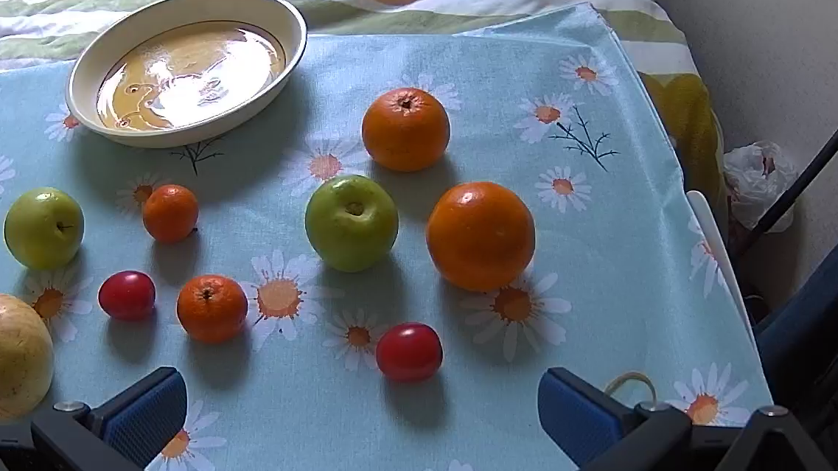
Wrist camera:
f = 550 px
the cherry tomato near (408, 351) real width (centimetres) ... 3.4
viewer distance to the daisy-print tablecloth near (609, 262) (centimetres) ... 31.7
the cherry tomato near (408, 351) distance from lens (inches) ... 10.5
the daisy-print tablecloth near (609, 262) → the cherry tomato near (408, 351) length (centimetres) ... 14.7
